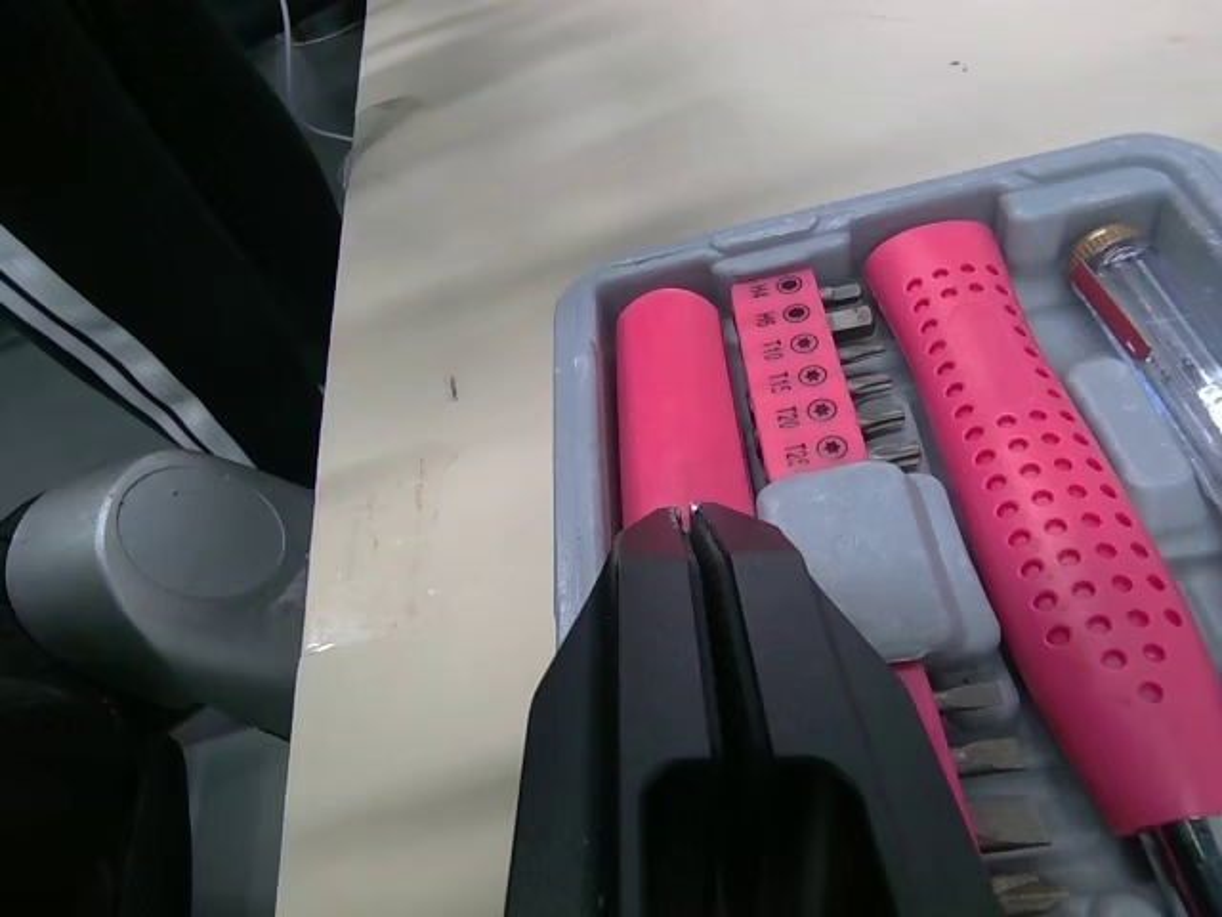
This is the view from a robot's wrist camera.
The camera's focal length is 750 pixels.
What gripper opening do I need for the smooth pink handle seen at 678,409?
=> Close to 2.1cm.
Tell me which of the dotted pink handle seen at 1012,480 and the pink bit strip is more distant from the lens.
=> Looks like the pink bit strip.
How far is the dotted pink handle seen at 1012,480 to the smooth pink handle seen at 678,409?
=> I'd say 5.2cm.
